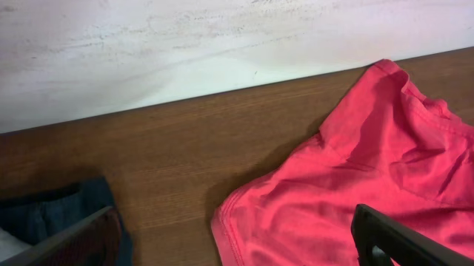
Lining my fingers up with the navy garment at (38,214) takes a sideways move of 7 in to the left.
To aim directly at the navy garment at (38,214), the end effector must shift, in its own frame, down.
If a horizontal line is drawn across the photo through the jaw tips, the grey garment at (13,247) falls below it.
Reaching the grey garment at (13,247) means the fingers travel 8 in to the left, 4 in down and 3 in forward.
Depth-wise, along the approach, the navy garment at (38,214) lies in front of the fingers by 4 in.
